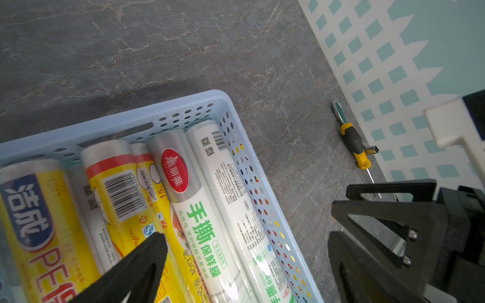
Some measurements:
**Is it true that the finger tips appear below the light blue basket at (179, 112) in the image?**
Yes.

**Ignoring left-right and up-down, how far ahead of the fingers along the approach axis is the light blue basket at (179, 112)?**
125 mm forward.

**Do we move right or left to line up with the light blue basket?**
It's left for the light blue basket.

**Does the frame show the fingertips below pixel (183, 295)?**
No.

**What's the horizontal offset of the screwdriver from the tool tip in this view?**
252 mm right, approximately.

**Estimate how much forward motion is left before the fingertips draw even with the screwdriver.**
Approximately 295 mm.

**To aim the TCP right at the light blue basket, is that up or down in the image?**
Up from the camera's view.

